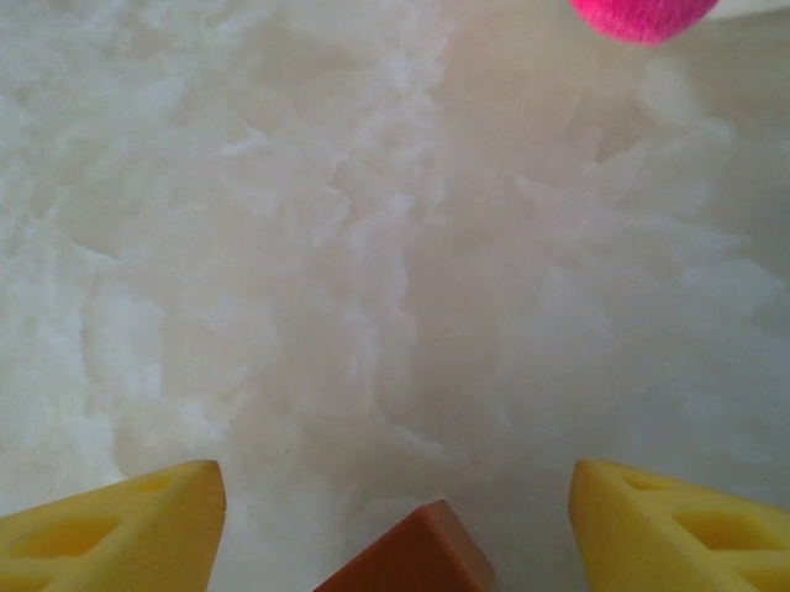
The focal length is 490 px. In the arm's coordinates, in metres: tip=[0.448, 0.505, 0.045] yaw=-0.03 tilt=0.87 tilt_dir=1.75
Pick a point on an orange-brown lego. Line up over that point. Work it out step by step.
Orange-brown lego: pixel (414, 558)
Where the gripper would land: (424, 488)
Gap right in the image ≈ 0.003 m
Gap up in the image ≈ -0.012 m
Image right, in the arm's axes = (cos(yaw), sin(yaw)) = (cos(-0.03), sin(-0.03)) = (1.000, -0.030)
Image up, in the arm's axes = (-sin(yaw), cos(yaw)) = (0.030, 1.000)
Move = gap right × image right + gap up × image up = 0.003 × (1.000, -0.030) + (-0.012) × (0.030, 1.000) = (0.003, -0.012) m
New position = tip + move = (0.448, 0.505) + (0.003, -0.012) = (0.451, 0.493) m
Distance to move = √(0.003² + (-0.012)²) = 0.012 m
Lined up before the move (within 0.02 m)? 0.012 < 0.02, so yes
